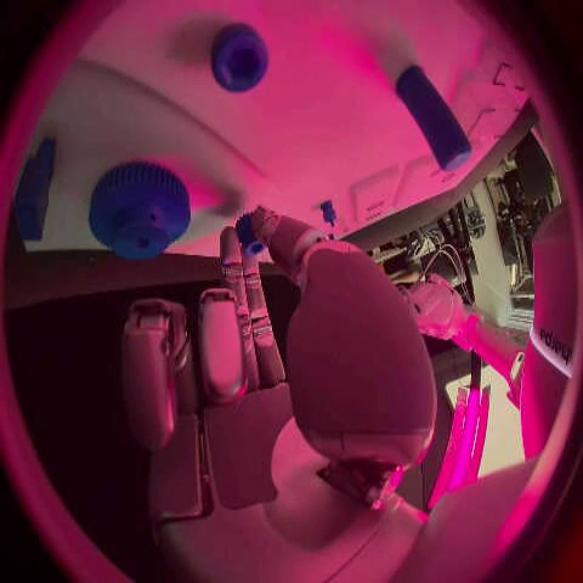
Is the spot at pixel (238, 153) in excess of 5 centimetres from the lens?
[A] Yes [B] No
[A] Yes
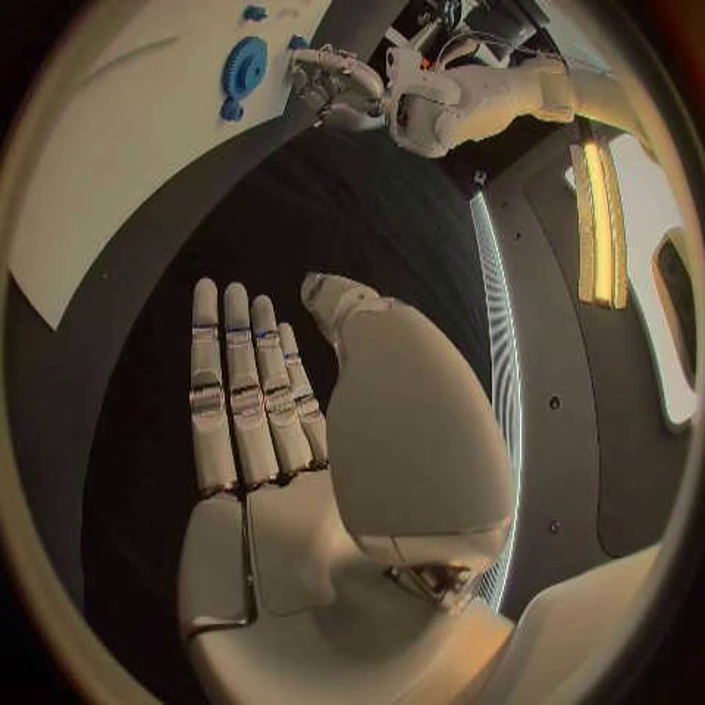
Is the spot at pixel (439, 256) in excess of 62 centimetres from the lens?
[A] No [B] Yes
[B] Yes
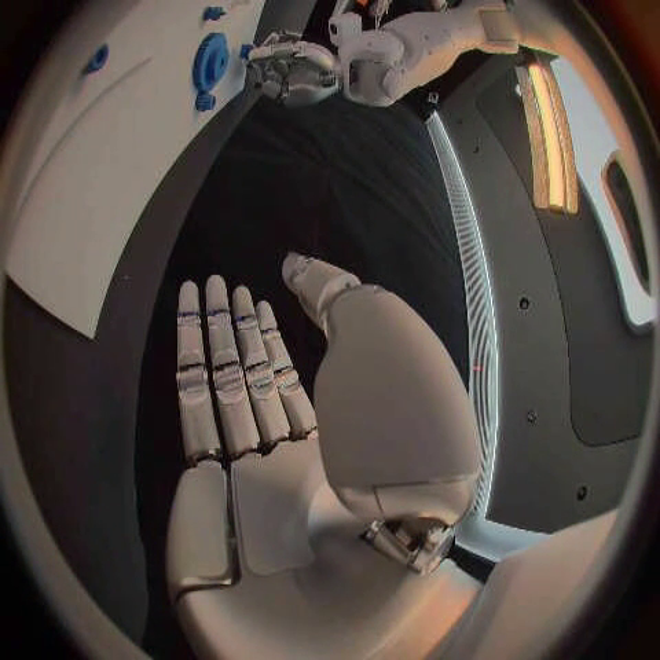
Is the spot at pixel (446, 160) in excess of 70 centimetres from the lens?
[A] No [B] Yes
[B] Yes
